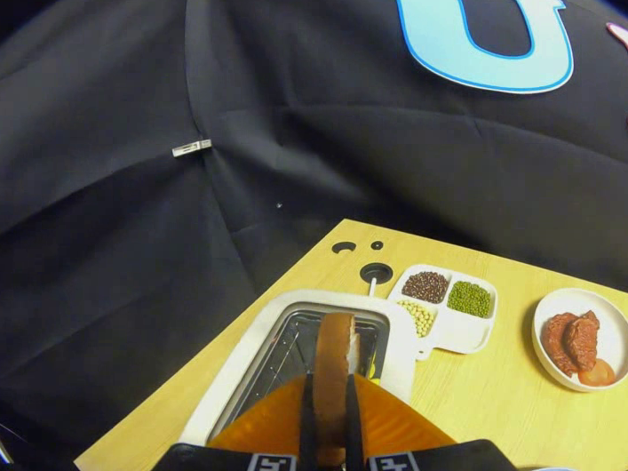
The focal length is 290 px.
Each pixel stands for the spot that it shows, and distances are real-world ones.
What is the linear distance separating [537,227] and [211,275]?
2.580ft

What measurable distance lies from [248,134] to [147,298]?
0.501 meters

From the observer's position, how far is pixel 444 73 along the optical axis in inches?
14.93

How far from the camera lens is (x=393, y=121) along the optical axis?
0.488 m

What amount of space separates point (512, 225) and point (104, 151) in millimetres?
813

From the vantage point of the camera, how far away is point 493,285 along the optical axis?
39.1 cm

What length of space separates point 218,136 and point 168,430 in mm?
688

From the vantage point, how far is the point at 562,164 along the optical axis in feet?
1.123

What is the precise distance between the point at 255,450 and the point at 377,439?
41 millimetres

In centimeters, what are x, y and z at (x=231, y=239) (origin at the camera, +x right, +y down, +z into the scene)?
(-23.4, 1.0, 80.3)

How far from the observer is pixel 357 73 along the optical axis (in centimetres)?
46.6

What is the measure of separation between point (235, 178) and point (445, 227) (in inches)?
20.36

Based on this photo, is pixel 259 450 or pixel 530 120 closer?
pixel 259 450

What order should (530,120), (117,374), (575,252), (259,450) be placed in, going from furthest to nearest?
(117,374), (575,252), (530,120), (259,450)

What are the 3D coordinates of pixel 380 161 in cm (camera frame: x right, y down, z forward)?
(12.9, -17.1, 55.2)

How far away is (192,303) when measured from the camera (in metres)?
0.713

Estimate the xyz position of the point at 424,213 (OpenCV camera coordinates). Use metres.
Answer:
(0.222, -0.054, 0.562)

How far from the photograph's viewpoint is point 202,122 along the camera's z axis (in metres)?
0.628

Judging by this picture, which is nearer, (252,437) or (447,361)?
(252,437)

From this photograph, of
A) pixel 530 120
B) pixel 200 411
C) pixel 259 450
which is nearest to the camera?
pixel 259 450

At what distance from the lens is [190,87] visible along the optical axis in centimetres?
57.0

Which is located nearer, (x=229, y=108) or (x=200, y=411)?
(x=200, y=411)

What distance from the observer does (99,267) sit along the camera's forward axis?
1.612 feet
